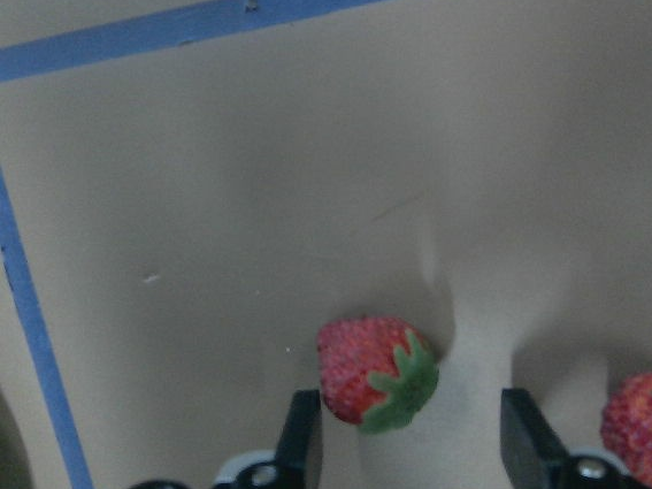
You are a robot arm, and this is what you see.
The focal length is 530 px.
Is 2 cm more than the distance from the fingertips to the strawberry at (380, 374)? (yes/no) no
